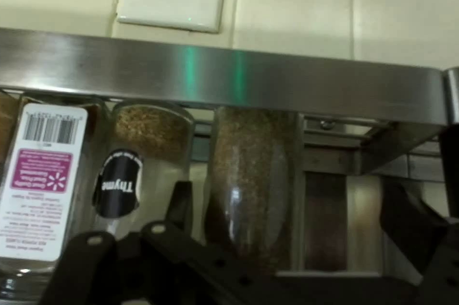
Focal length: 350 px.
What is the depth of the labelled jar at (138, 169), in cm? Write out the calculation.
Physical span ≈ 3.8 cm
Edges: (103, 162), (183, 180)
Span in pixels = √((183 - 103)² + (180 - 162)²) = 82 px
Depth = focal length · physical span / span in pixels = 350 · 3.8 / 82 = 16.2 cm
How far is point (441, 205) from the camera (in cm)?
21.3
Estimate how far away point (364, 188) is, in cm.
20.7
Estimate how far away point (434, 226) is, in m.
0.124
